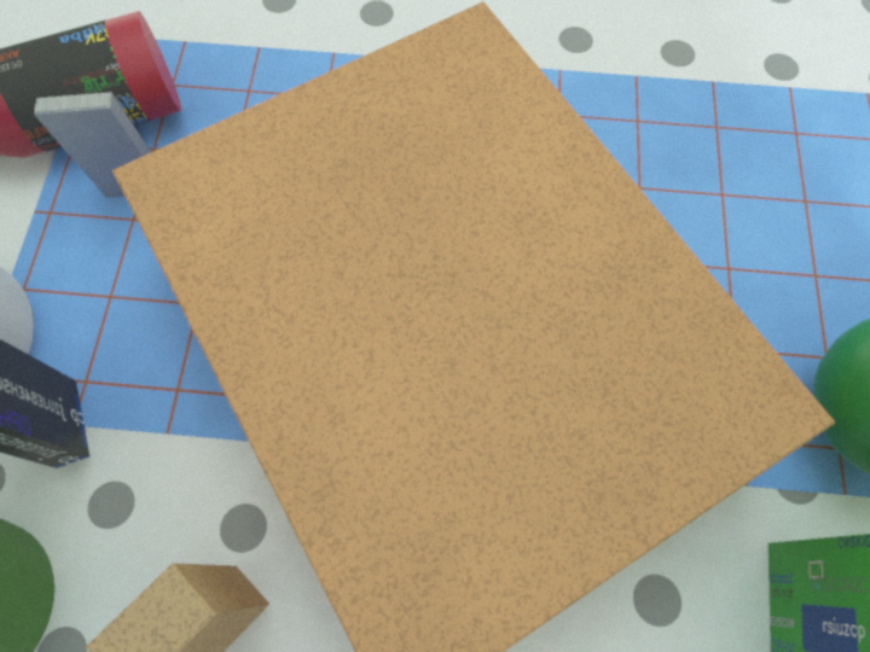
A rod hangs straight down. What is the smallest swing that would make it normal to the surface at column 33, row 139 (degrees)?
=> 89
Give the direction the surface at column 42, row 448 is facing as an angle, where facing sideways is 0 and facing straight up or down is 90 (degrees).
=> 0
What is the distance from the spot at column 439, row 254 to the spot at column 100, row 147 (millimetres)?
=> 158
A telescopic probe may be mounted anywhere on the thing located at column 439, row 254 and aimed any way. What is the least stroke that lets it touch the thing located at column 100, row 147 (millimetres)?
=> 31
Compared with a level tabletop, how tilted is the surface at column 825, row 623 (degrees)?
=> 90
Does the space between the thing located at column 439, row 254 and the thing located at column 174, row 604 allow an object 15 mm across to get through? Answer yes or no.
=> Yes
